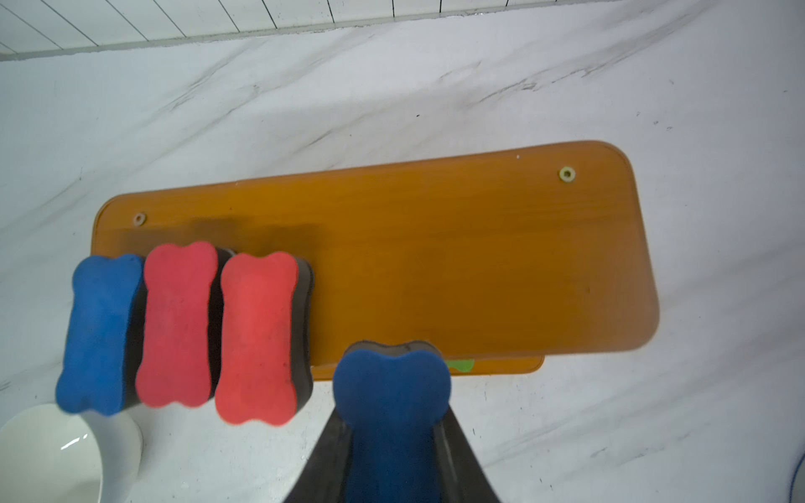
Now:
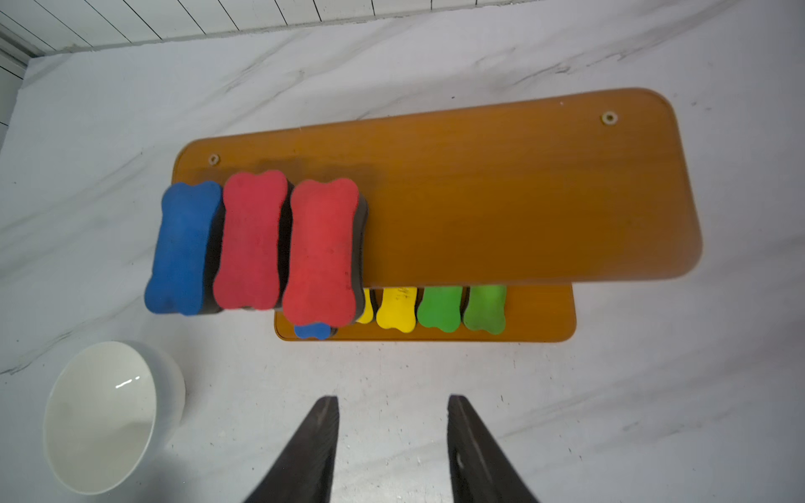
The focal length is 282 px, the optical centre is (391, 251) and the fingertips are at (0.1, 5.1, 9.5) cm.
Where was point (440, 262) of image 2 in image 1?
[392, 336]
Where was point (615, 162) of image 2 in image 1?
[573, 223]
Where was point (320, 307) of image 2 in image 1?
[257, 403]
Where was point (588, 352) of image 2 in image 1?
[558, 380]
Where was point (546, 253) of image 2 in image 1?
[504, 325]
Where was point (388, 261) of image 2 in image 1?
[336, 336]
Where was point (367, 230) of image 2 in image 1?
[313, 301]
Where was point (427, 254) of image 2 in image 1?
[378, 327]
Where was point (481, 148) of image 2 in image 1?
[436, 205]
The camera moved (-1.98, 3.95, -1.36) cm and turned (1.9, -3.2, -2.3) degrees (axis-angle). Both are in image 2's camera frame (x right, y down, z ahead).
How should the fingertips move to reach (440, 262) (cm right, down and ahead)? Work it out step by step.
In image 1: (392, 336)
Lens distortion: small
Corrected for the turn = (392, 336) rotated by (-1.9, 3.2, 2.3) degrees = (404, 347)
Shift in y = 347 − 262 = 85 px
Pixels from centre = 347 − 251 = 96 px
Depth = (focal length × move down − pixels from centre × move ahead) ÷ shift = (282 × 3.95 − 96 × (-1.36)) ÷ 85 = (1113.9 − (-130.56)) ÷ 85 = 1244.46 ÷ 85 = 14.6 cm
Right of the camera = (x − centre x) × depth ÷ focal length = (440 − 391) × 14.6 ÷ 282 = 2.5 cm
Down from the camera = (y − centre y) × depth ÷ focal length = (262 − 251) × 14.6 ÷ 282 = 0.6 cm
From the fingertips = (right, down, depth) − fingertips = (2.5, 0.6, 14.6) − (0.1, 5.1, 9.5) = (2.4, -4.5, 5.1) cm
Is that point where the fingertips would close? no
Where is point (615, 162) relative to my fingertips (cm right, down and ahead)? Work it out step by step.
In image 1: (573, 223)
Lens distortion: small
Corrected for the turn = (573, 223) rotated by (-1.9, 3.2, 2.3) degrees = (597, 239)
Shift in y = 239 − 162 = 77 px
Pixels from centre = 239 − 251 = -12 px
Depth = (focal length × move down − pixels from centre × move ahead) ÷ shift = (282 × 3.95 − (-12) × (-1.36)) ÷ 77 = (1113.9 − 16.32) ÷ 77 = 1097.58 ÷ 77 = 14.3 cm
Right of the camera ≈ 11.4 cm
Down from the camera ≈ -4.2 cm
From the fingertips = (right, down, depth) − fingertips = (11.4, -4.2, 14.3) − (0.1, 5.1, 9.5) = (11.3, -9.3, 4.8) cm
Is that point where the fingertips would close? no
